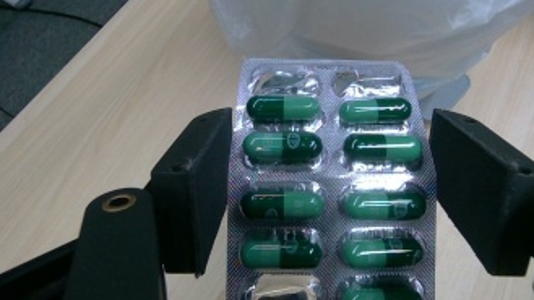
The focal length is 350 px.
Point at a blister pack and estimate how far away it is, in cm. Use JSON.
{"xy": [330, 184], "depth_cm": 8.1}
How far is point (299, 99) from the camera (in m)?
0.086
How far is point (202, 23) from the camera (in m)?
0.438
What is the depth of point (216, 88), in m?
0.393
